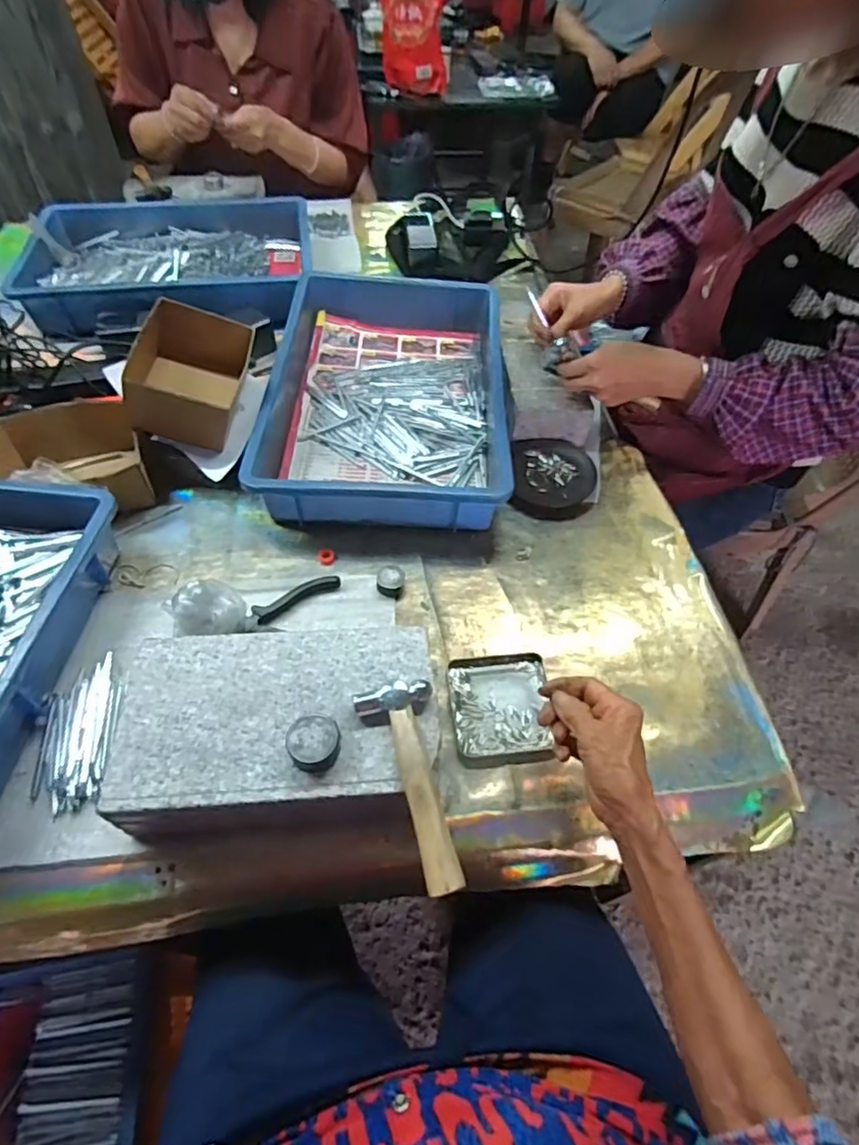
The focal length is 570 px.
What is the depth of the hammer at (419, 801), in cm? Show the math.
Opposite edges: (383, 685), (465, 889)
Real size across the view ≈ 15.9 cm
Size in pixels = sqrt((465 - 383)^2 + (889 - 685)^2) = 220 px
Depth = focal length * real size / size in pixels = 570 * 15.9 / 220 = 41.2 cm
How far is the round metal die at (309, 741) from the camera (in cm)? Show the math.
Opposite edges: (315, 714), (315, 775)
Real size across the view ≈ 4.5 cm
Size in pixels = 775 - 714 = 61 px
Depth = focal length * real size / size in pixels = 570 * 4.5 / 61 = 42.0 cm
